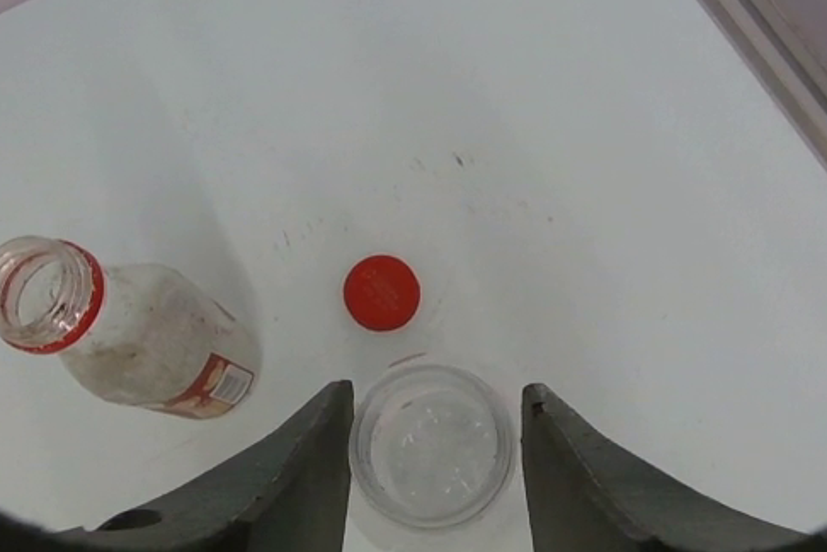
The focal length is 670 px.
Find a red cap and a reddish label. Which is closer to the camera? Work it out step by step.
Red cap: pixel (383, 293), depth ≈ 34.9 cm
Reddish label: pixel (220, 387), depth ≈ 31.3 cm
Depths: 31.3 < 34.9
Closer: reddish label
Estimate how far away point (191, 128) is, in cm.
38.8
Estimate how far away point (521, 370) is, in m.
0.34
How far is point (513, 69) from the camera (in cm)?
38.6
